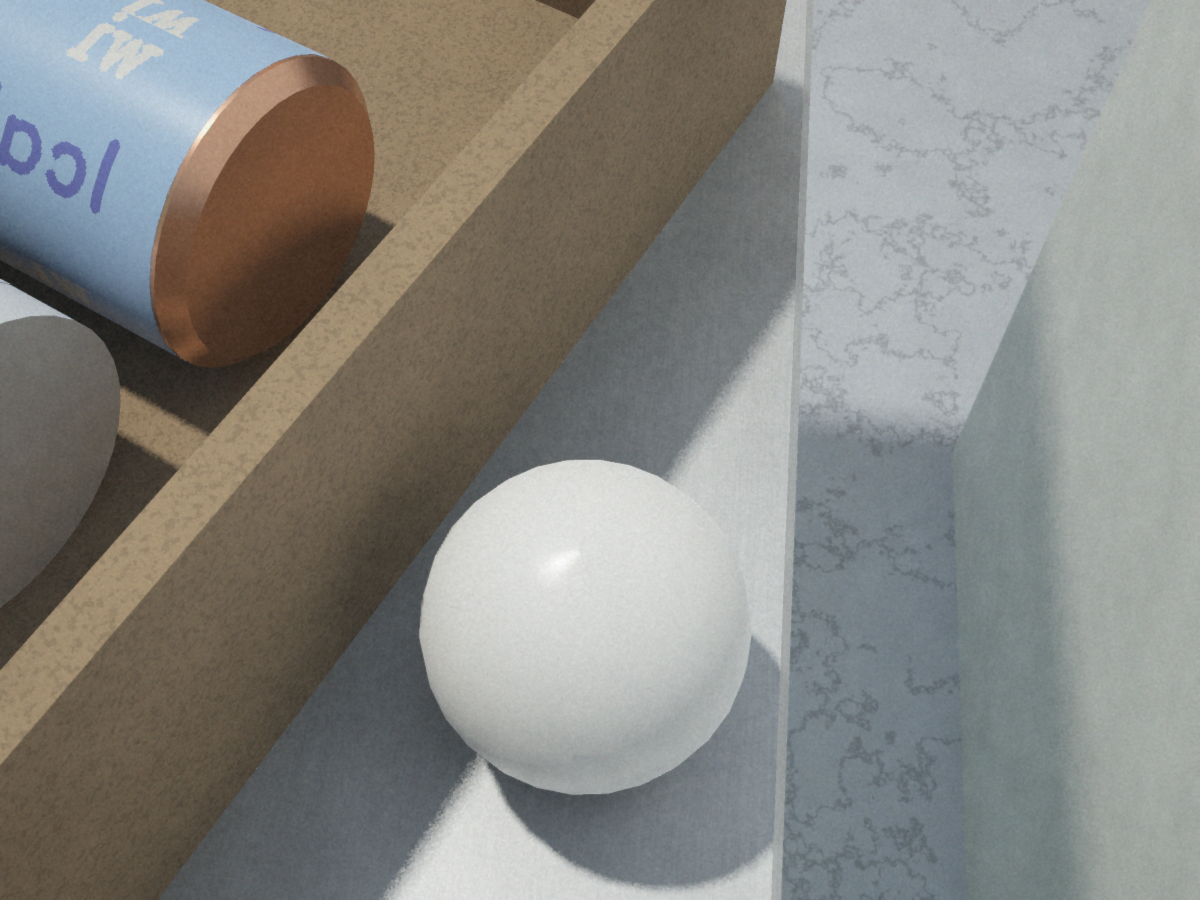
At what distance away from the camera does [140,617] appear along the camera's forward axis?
0.637 feet

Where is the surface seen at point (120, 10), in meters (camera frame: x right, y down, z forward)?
(-0.089, -0.082, 0.263)

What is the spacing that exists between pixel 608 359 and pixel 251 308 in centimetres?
7.6

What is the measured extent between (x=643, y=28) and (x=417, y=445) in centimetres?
8.7

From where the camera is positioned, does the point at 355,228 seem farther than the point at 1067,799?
No

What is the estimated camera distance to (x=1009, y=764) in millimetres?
1002

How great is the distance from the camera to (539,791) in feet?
0.839

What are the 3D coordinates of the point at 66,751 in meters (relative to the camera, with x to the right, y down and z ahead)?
(-0.073, 0.041, 0.193)

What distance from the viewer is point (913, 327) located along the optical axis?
137.4 centimetres

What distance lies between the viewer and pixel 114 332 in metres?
0.304

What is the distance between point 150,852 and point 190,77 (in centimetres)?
13.5

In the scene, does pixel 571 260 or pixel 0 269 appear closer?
pixel 571 260

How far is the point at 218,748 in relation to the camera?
238mm

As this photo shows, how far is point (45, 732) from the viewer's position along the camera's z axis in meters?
0.186

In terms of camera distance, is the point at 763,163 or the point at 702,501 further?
the point at 763,163

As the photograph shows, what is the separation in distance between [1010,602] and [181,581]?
92.3cm

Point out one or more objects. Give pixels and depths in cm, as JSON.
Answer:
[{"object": "ball", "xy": [585, 627], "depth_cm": 21.4}]

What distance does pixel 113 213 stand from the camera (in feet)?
0.829
